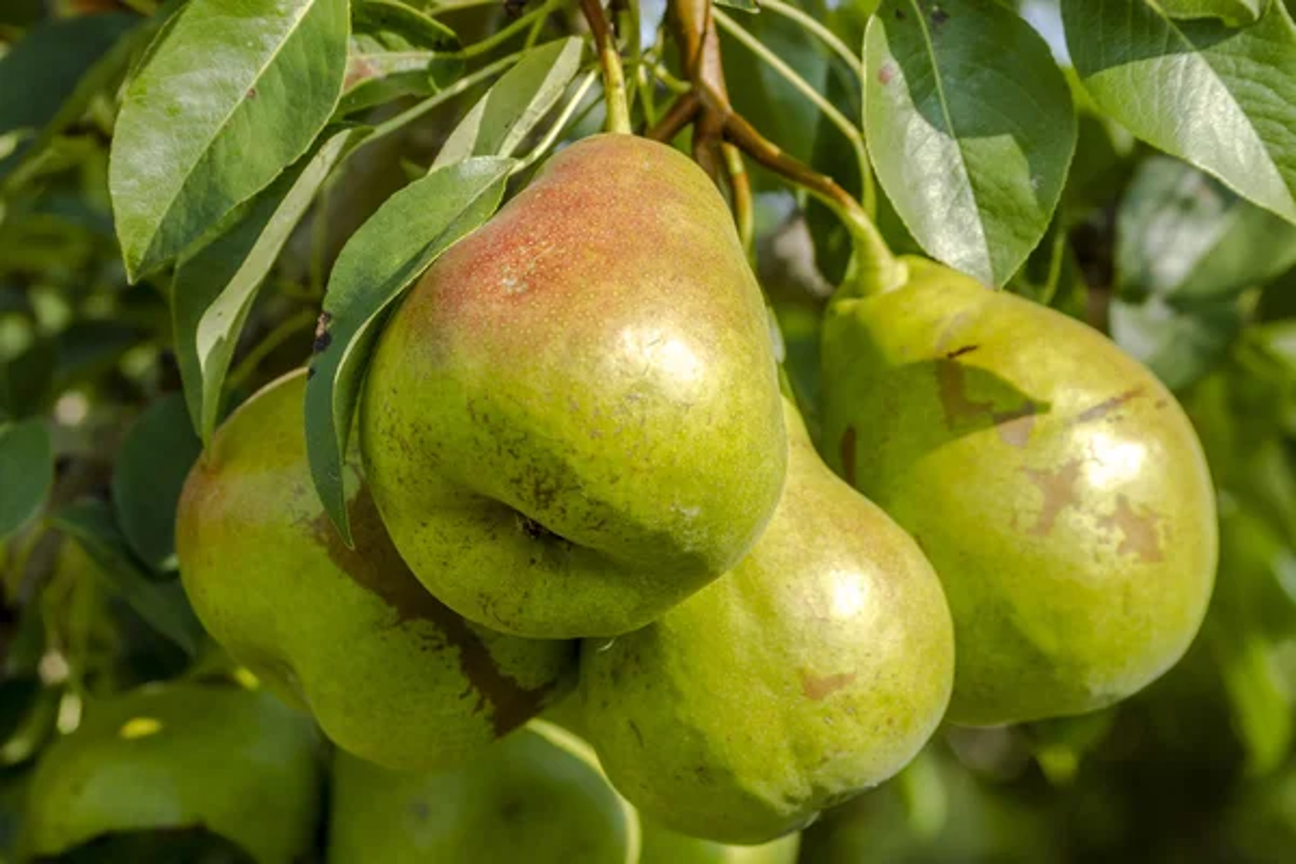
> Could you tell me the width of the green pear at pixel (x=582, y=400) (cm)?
roughly 6.8 centimeters
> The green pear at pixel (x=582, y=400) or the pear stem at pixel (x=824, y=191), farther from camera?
The pear stem, it's more distant.
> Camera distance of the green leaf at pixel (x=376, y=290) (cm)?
That's 42.0 centimeters.
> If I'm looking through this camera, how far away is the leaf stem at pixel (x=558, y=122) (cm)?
46.5 centimeters, roughly.
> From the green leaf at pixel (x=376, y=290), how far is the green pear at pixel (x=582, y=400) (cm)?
Around 4.8 centimeters, point to point.
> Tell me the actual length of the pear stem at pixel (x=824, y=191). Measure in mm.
Looks like 57 millimeters.
